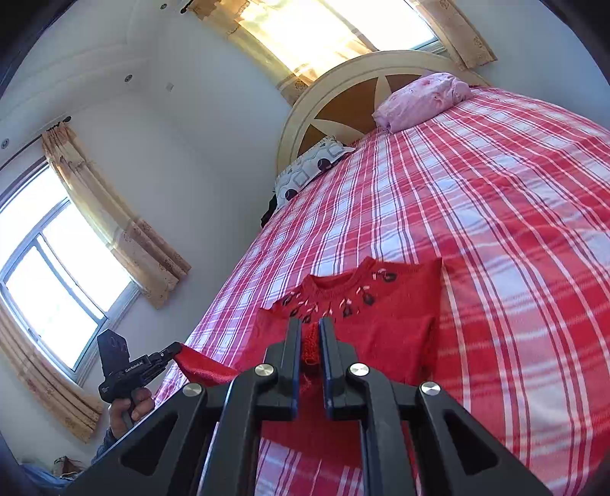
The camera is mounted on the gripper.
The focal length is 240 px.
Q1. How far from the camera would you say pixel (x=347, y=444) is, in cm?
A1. around 20.2 centimeters

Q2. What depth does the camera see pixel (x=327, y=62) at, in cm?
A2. around 121.2 centimeters

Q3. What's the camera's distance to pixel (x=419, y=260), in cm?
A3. around 35.9 centimeters

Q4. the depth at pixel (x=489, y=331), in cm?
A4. around 19.3 centimeters

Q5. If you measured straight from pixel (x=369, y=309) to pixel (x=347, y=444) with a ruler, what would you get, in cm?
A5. around 20.5 centimeters

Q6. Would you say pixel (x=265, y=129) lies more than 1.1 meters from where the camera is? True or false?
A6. true

